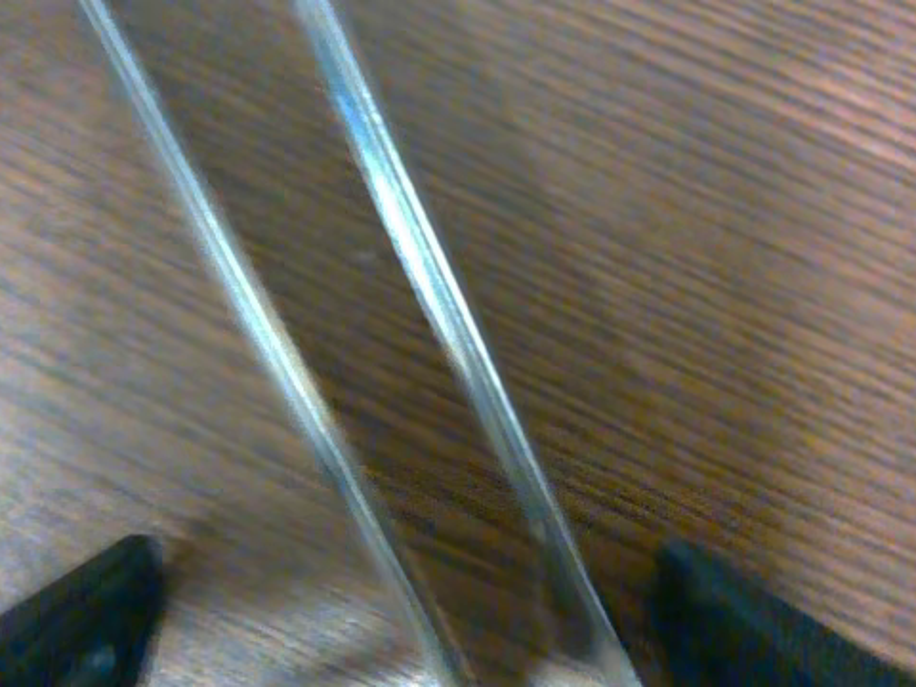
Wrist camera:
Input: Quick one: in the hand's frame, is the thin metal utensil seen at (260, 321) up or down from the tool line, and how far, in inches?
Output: Up: 1.2 inches.
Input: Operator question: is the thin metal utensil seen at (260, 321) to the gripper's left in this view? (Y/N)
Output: Y
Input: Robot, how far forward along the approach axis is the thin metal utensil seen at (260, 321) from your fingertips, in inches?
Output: Approximately 0.9 inches.
